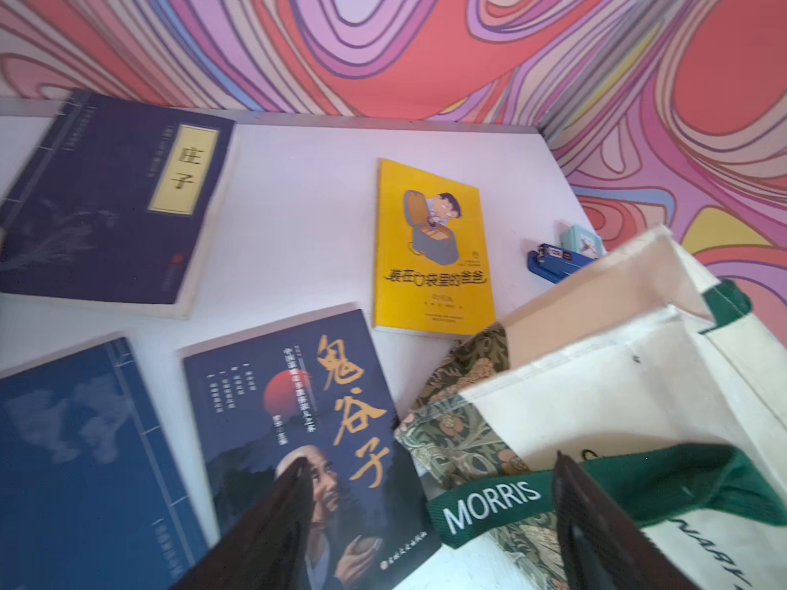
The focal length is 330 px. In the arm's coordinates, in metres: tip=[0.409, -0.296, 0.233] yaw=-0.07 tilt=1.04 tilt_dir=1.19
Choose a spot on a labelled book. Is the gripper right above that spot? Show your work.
Labelled book: at (288, 392)
Where the gripper would land: (307, 480)
Offset right in the image ≈ -0.025 m
Offset up in the image ≈ 0.063 m
Image right, in the arm's axes = (cos(yaw), sin(yaw)) = (cos(-0.07), sin(-0.07)) = (0.998, -0.070)
Image up, in the arm's axes = (-sin(yaw), cos(yaw)) = (0.070, 0.998)
Move = offset right * image right + offset up * image up = -0.025 * (0.998, -0.070) + 0.063 * (0.070, 0.998) = (-0.021, 0.065) m
New position = tip + move = (0.409, -0.296) + (-0.021, 0.065) = (0.388, -0.231) m
Length of the move = sqrt((-0.021)^2 + 0.065^2) = 0.068 m
Lined up (within 0.02 m)? 0.068 >= 0.02, so no
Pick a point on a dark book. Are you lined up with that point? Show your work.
Dark book: at (105, 216)
Where the gripper would land: (307, 480)
Offset right in the image ≈ -0.182 m
Offset up in the image ≈ 0.172 m
Image right, in the arm's axes = (cos(yaw), sin(yaw)) = (cos(-0.07), sin(-0.07)) = (0.998, -0.070)
Image up, in the arm's axes = (-sin(yaw), cos(yaw)) = (0.070, 0.998)
Move = offset right * image right + offset up * image up = -0.182 * (0.998, -0.070) + 0.172 * (0.070, 0.998) = (-0.170, 0.184) m
New position = tip + move = (0.409, -0.296) + (-0.170, 0.184) = (0.239, -0.112) m
Length of the move = sqrt((-0.170)^2 + 0.184^2) = 0.251 m
Lined up (within 0.02 m)? 0.251 >= 0.02, so no
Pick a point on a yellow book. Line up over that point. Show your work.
Yellow book: at (433, 273)
Where the gripper would land: (307, 480)
Offset right in the image ≈ 0.105 m
Offset up in the image ≈ 0.198 m
Image right, in the arm's axes = (cos(yaw), sin(yaw)) = (cos(-0.07), sin(-0.07)) = (0.998, -0.070)
Image up, in the arm's axes = (-sin(yaw), cos(yaw)) = (0.070, 0.998)
Move = offset right * image right + offset up * image up = 0.105 * (0.998, -0.070) + 0.198 * (0.070, 0.998) = (0.119, 0.190) m
New position = tip + move = (0.409, -0.296) + (0.119, 0.190) = (0.528, -0.106) m
Length of the move = sqrt(0.119^2 + 0.190^2) = 0.224 m
Lined up before moving (within 0.02 m)? 0.224 >= 0.02, so no
